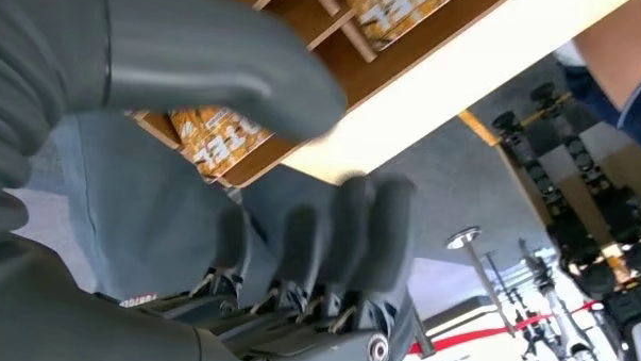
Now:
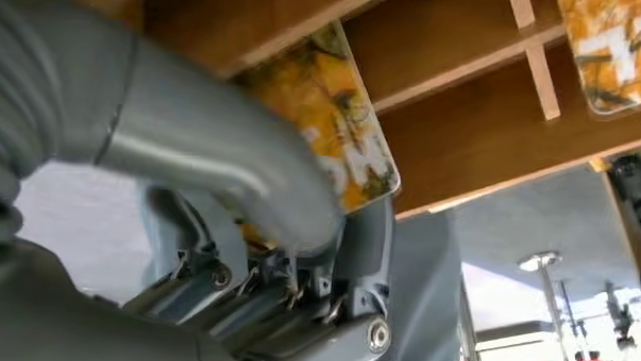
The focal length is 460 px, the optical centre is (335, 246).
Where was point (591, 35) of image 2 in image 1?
[366, 11]
